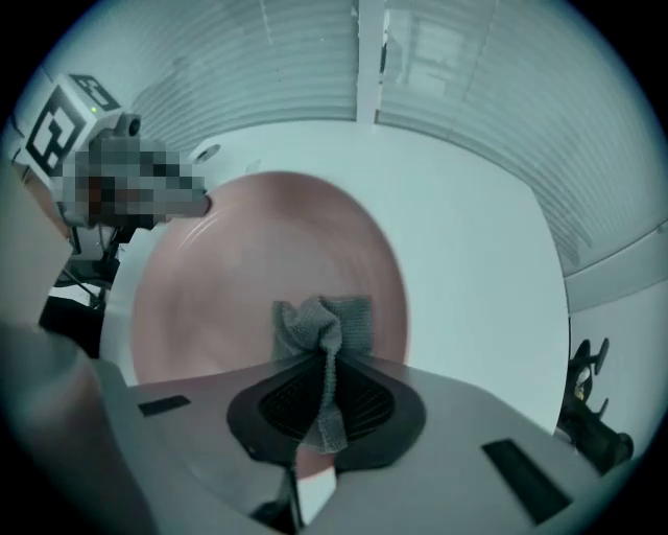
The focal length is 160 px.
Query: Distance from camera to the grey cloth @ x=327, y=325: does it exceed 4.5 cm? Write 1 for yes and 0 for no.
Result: 1
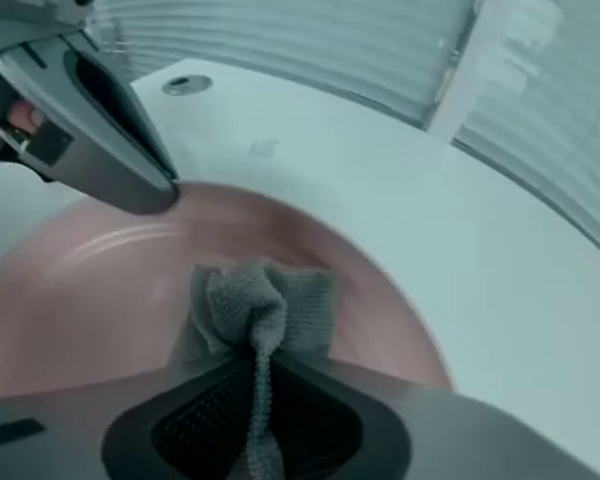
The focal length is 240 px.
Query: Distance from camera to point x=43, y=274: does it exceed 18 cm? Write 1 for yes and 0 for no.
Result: 0
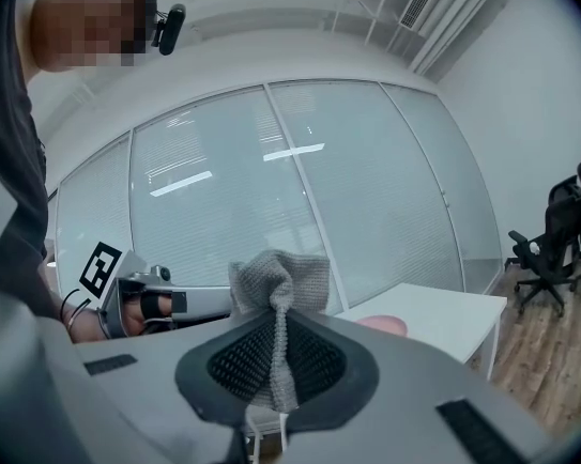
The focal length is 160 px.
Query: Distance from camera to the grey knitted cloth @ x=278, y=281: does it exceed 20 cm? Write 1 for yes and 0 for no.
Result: 0
